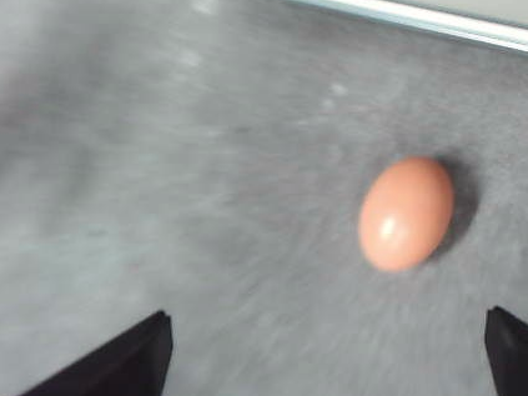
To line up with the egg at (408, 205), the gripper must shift right.
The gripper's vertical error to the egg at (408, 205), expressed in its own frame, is 3.0 cm down.
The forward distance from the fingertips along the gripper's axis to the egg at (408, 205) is 14.2 cm.
